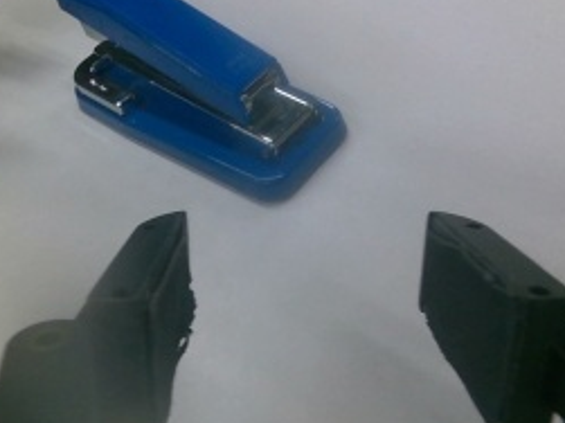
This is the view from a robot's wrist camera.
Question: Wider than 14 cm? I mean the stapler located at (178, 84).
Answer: No.

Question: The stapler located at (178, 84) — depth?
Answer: 19.5 cm.

